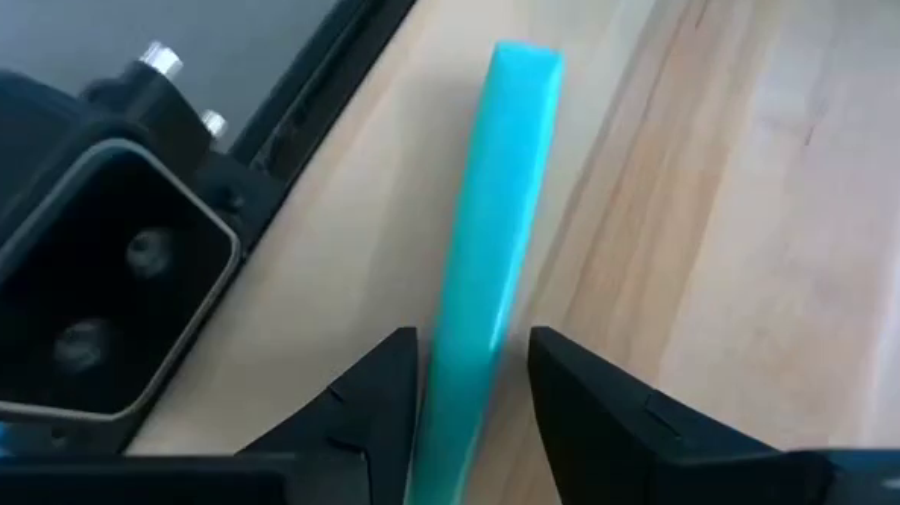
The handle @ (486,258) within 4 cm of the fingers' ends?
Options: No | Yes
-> Yes
